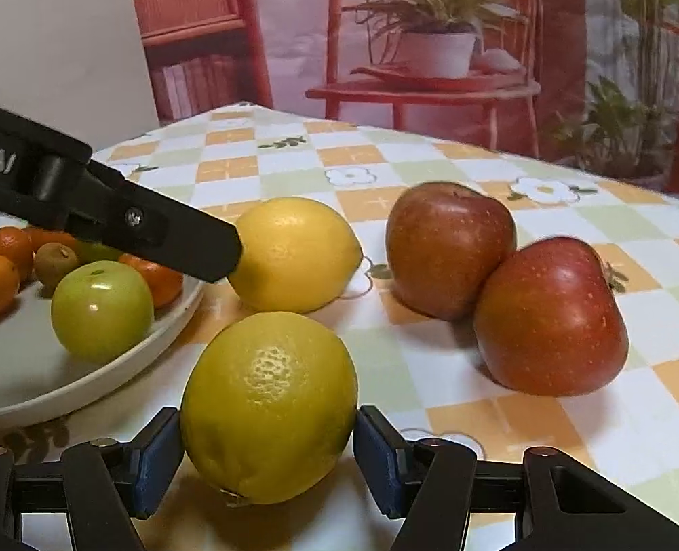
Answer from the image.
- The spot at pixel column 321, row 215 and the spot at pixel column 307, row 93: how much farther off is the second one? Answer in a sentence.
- From the camera, the spot at pixel column 307, row 93 is more distant than the spot at pixel column 321, row 215 by 25.4 inches.
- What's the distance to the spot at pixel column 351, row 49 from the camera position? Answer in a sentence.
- From the viewpoint of this photo, the spot at pixel column 351, row 49 is 33.1 inches away.
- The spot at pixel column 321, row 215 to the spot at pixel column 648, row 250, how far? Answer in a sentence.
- The 3D distance between the spot at pixel column 321, row 215 and the spot at pixel column 648, row 250 comes to 8.7 inches.
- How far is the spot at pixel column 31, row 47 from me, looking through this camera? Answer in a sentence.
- The spot at pixel column 31, row 47 lies at roughly 38.8 inches from the camera.
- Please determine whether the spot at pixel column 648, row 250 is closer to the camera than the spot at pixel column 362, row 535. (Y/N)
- N
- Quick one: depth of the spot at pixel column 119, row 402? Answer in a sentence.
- The depth of the spot at pixel column 119, row 402 is 7.7 inches.
